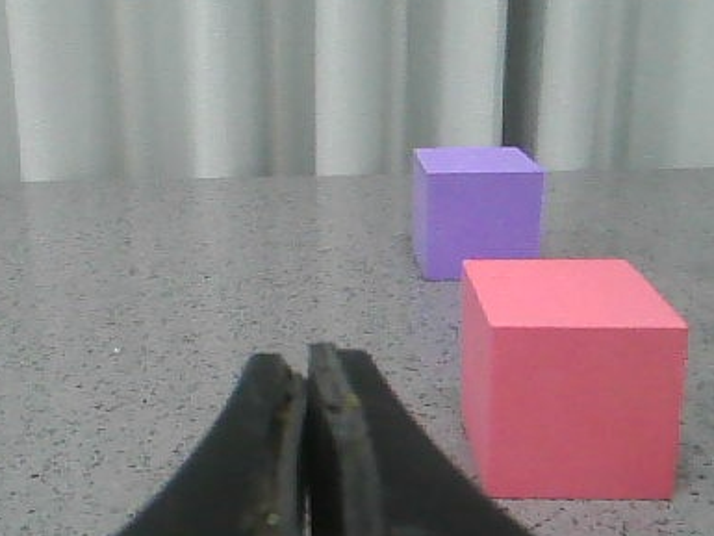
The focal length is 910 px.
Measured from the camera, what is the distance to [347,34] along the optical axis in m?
0.682

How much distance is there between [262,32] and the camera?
2.312 ft

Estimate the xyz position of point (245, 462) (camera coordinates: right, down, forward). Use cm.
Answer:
(-1.1, 1.9, 8.8)

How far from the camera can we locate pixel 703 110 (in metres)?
0.736

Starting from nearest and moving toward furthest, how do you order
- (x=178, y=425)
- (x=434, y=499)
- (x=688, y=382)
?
(x=434, y=499), (x=178, y=425), (x=688, y=382)

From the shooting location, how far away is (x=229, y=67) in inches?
27.20

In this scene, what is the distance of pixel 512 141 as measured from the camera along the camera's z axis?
29.50 inches

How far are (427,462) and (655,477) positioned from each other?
9.32 inches

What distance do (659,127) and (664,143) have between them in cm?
1.5

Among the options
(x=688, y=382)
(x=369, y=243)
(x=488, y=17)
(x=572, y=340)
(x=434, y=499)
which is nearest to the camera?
(x=434, y=499)

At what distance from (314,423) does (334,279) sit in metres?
0.382

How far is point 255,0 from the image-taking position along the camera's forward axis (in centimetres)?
69.1

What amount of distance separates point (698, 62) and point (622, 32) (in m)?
0.062

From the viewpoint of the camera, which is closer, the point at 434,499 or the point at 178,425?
the point at 434,499

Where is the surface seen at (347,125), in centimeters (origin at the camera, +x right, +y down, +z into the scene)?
(-0.7, -11.2, 70.7)

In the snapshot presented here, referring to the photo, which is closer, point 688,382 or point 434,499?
point 434,499

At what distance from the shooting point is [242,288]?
0.483 meters

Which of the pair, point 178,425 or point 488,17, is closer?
point 178,425

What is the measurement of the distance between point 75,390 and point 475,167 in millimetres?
232

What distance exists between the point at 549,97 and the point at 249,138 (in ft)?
0.785

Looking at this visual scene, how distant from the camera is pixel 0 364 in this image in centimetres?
39.6

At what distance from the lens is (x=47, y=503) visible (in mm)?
301

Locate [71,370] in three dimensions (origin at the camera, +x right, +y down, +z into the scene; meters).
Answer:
(-0.123, 0.044, 0.391)
